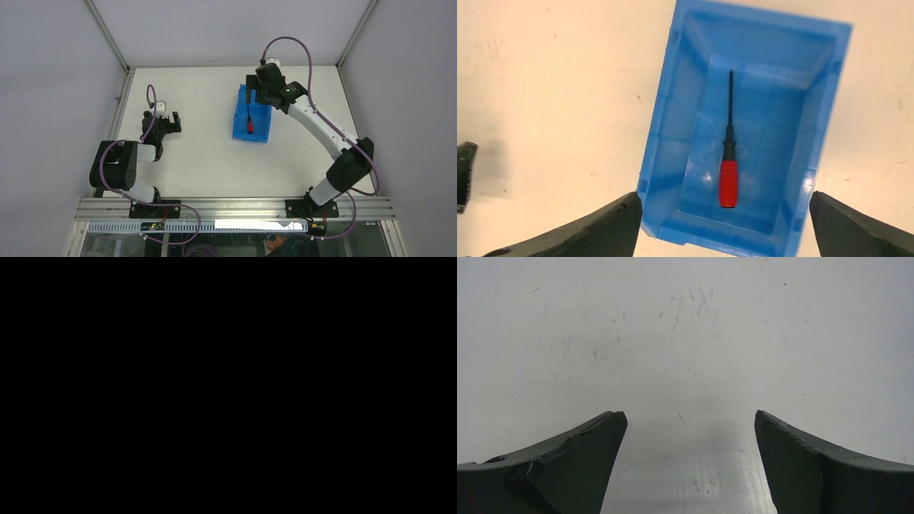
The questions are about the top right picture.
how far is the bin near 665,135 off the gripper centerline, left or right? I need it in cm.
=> left 5.9 centimetres
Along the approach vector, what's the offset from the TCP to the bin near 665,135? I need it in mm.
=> approximately 114 millimetres
